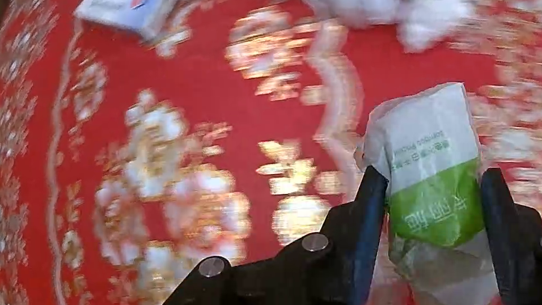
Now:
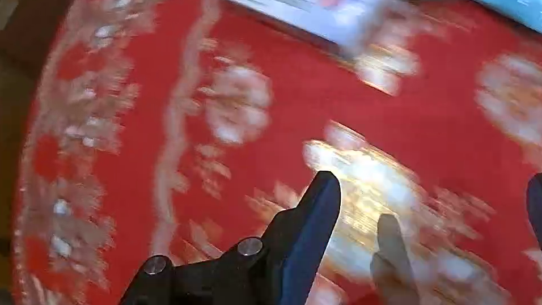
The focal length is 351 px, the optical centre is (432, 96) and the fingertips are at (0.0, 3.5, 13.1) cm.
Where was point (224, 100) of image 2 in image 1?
[83, 91]
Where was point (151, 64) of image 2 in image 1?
[43, 80]
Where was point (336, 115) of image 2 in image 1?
[141, 83]
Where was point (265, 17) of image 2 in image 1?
[106, 23]
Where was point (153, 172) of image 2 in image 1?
[46, 157]
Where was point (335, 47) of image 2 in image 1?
[142, 34]
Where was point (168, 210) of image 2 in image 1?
[54, 182]
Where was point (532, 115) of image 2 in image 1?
[266, 53]
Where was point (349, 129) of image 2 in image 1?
[148, 91]
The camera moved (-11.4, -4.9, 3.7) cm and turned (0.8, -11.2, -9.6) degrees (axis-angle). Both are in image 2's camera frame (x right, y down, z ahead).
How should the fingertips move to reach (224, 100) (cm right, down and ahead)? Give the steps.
Match in image 1: (83, 91)
Lens distortion: too large to triangulate
Estimated depth ≈ 19.7 cm
Right of the camera ≈ -13.3 cm
Down from the camera ≈ 0.3 cm
Offset = (right, down, depth) − fingertips = (-13.3, 0.3, 19.7) − (0.0, 3.5, 13.1) = (-13.3, -3.2, 6.6) cm
Between the fingers? no
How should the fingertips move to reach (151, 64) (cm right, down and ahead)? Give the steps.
Match in image 1: (43, 80)
Lens distortion: too large to triangulate
Estimated depth ≈ 21.3 cm
Right of the camera ≈ -22.6 cm
Down from the camera ≈ -2.6 cm
Offset = (right, down, depth) − fingertips = (-22.6, -2.6, 21.3) − (0.0, 3.5, 13.1) = (-22.6, -6.1, 8.2) cm
Between the fingers? no
